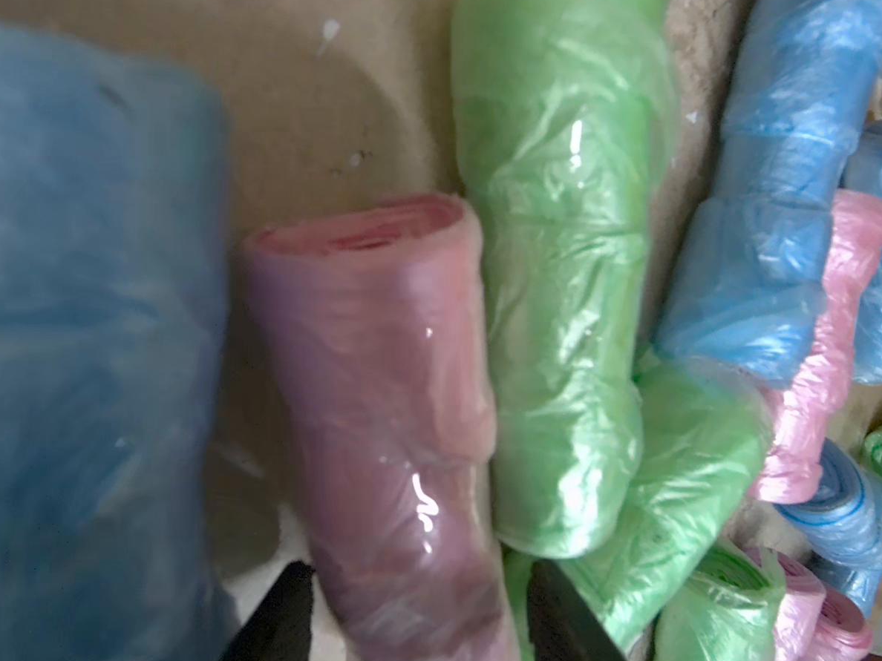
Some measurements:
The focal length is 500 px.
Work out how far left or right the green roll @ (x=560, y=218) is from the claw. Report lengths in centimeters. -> 2.4 to the right
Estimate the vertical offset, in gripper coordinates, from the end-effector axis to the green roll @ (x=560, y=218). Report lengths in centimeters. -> 6.2 up
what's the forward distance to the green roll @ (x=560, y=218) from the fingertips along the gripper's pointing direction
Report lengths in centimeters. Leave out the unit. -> 2.3
